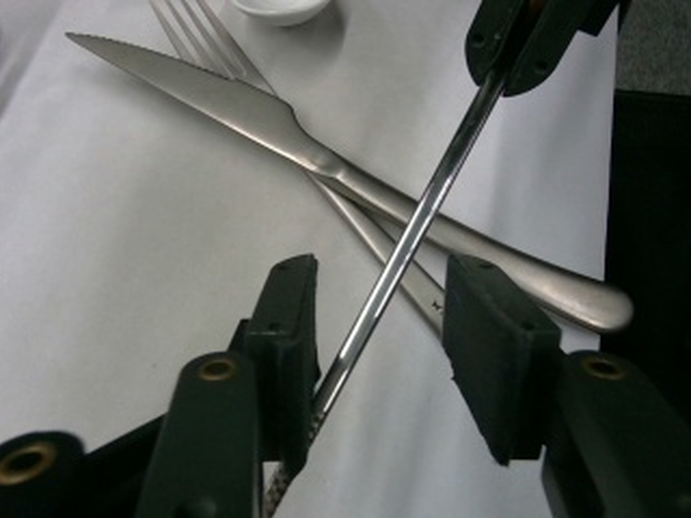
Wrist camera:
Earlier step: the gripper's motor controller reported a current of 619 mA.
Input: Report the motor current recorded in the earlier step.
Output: The motor current recorded earlier was 619 mA.
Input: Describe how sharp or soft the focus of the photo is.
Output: Slightly soft
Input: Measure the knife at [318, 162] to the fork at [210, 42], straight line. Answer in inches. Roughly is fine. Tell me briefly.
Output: The distance is about 3 inches.
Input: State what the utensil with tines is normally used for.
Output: It is normally used for picking up food and eating it.
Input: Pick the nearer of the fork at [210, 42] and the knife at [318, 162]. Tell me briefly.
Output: The knife is the nearer one.
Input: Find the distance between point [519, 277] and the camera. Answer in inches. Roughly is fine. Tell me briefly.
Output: The camera is 6 inches from point [519, 277].
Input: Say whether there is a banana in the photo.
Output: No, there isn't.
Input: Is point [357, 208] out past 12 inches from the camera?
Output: No.
